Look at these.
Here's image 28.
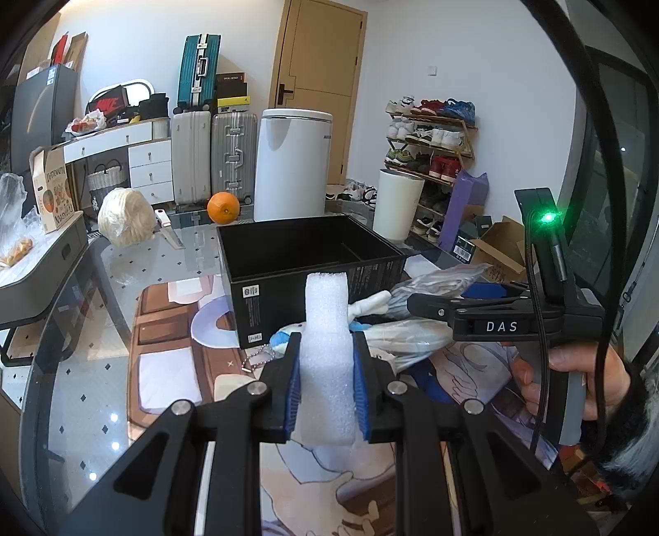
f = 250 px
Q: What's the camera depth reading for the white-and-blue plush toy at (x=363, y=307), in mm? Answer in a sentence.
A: It's 199 millimetres away.
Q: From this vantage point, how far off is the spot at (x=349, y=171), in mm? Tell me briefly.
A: About 2651 millimetres from the camera.
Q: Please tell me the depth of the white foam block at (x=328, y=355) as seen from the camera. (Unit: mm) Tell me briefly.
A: Depth: 112 millimetres.
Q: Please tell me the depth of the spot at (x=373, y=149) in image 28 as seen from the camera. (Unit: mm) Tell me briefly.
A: About 2252 millimetres from the camera.
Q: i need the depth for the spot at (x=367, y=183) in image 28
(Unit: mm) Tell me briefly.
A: Depth: 2447 millimetres.
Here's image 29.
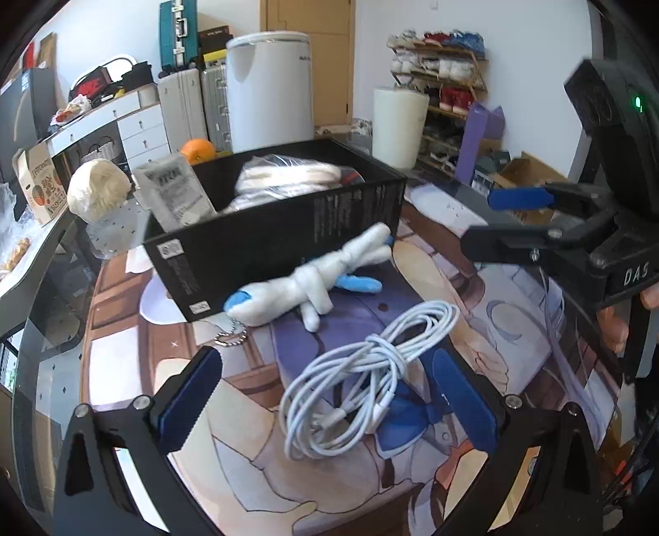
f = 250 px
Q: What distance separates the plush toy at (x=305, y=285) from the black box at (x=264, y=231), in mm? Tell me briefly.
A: Looks like 40 millimetres.
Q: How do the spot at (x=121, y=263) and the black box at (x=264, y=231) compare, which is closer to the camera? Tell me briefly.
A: Closer: the black box at (x=264, y=231)
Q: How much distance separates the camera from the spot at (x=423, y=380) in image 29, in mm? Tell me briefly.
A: 136 millimetres, roughly.
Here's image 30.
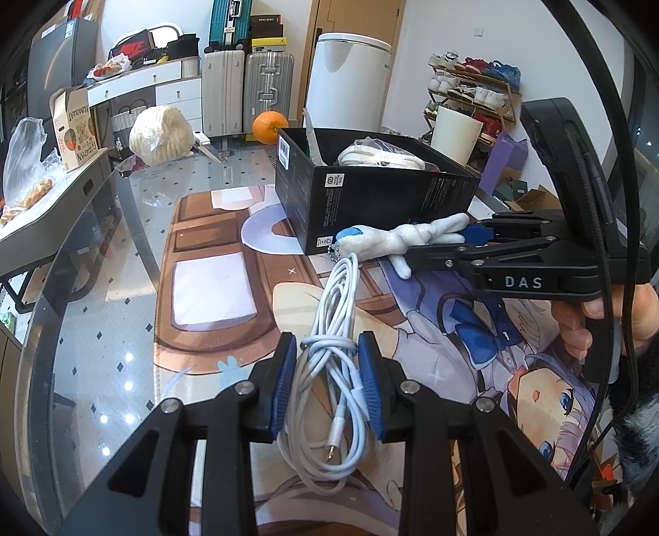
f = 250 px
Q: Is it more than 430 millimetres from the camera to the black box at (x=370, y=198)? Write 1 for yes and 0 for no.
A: 0
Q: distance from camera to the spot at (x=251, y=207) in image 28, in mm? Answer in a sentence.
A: The depth is 558 millimetres.
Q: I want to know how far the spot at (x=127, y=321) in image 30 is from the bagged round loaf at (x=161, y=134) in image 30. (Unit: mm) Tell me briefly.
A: 570 millimetres
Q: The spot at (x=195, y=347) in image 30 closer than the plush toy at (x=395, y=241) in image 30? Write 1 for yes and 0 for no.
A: 1
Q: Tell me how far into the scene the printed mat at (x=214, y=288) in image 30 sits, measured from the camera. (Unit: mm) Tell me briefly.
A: Roughly 163 millimetres.
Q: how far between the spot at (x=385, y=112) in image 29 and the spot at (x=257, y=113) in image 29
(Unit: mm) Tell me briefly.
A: Roughly 183 millimetres.
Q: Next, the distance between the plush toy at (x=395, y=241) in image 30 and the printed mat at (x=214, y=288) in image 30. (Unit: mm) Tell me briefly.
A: Around 135 millimetres.
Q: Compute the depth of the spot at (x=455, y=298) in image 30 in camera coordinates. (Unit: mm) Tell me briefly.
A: Close to 188 millimetres.
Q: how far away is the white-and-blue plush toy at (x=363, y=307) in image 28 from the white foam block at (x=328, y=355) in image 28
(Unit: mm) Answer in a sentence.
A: It comes to 91 millimetres.
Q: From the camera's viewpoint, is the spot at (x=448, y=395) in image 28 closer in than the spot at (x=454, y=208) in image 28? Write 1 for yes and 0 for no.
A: 1
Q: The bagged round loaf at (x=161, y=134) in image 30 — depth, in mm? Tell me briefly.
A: 276 millimetres.
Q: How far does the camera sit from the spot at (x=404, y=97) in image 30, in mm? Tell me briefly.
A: About 1950 millimetres.
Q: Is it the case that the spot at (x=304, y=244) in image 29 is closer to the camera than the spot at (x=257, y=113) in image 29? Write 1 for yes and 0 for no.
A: 1
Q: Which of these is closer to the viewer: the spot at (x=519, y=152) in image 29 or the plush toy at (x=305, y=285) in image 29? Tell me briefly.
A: The plush toy at (x=305, y=285) in image 29, I think.
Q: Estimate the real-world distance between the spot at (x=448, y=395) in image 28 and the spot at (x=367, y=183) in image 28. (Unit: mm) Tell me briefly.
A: Straight line: 2498 millimetres.
